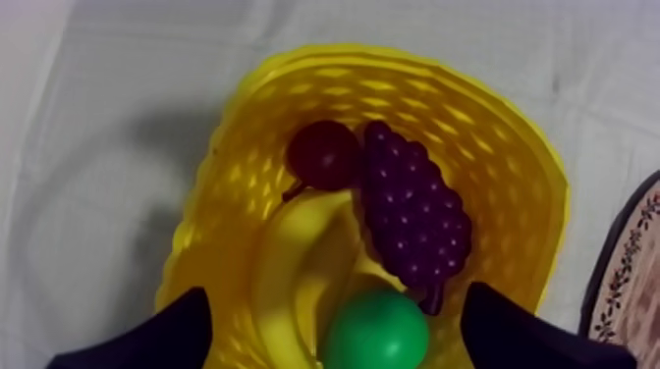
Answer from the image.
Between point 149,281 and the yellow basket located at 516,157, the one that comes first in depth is the yellow basket located at 516,157.
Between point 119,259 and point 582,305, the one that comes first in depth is point 582,305.
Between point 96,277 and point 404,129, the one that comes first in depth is point 404,129.
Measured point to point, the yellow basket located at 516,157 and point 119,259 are 33.8 cm apart.
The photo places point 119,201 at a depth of 31.6 cm.
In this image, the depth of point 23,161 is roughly 33.1 cm.
